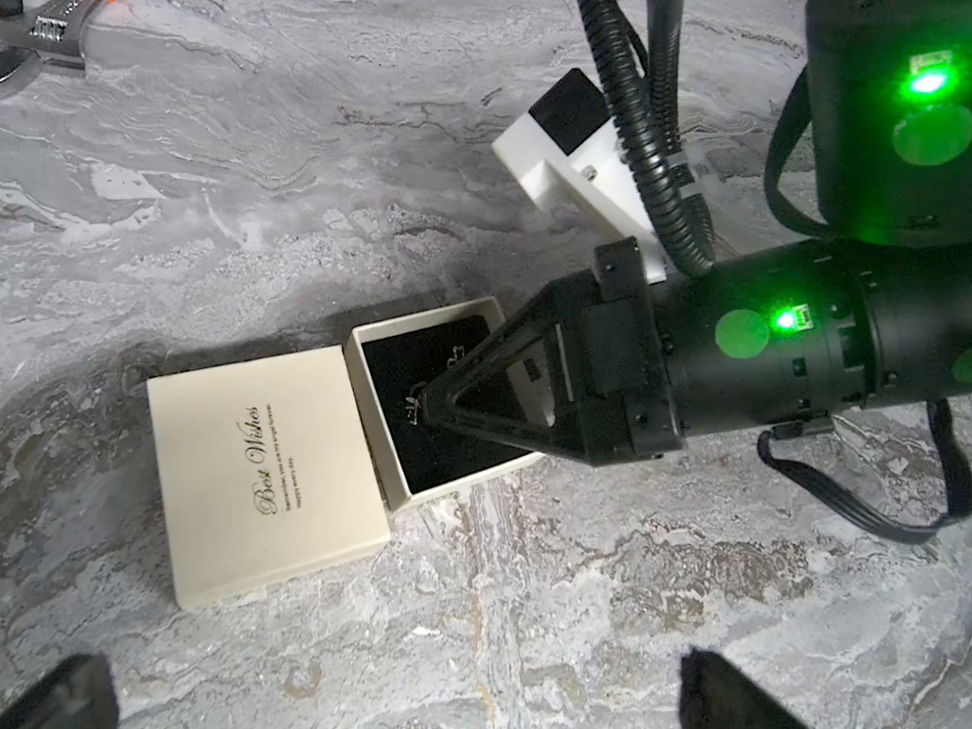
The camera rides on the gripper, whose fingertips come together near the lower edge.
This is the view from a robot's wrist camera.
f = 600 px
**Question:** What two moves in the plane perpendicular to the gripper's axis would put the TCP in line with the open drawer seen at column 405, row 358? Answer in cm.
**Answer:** Go 0.3 cm right and 4.1 cm down.

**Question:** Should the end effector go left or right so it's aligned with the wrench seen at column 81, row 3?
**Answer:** For the wrench seen at column 81, row 3, it's left.

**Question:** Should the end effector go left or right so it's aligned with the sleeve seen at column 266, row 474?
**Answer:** For the sleeve seen at column 266, row 474, it's left.

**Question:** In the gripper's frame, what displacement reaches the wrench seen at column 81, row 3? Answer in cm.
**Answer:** The gripper should go 17.9 cm left, 10.0 cm up and 32.5 cm forward.

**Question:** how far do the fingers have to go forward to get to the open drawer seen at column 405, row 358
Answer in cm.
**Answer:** Around 18.6 cm forward.

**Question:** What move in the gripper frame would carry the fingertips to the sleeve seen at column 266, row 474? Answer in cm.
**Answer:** In gripper coordinates, the offset from the fingertips to the sleeve seen at column 266, row 474 is 5.0 cm left, 5.4 cm down and 12.1 cm forward.

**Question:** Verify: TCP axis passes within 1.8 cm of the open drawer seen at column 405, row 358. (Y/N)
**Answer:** N

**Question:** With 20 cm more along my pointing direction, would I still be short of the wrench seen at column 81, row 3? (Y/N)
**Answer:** Y

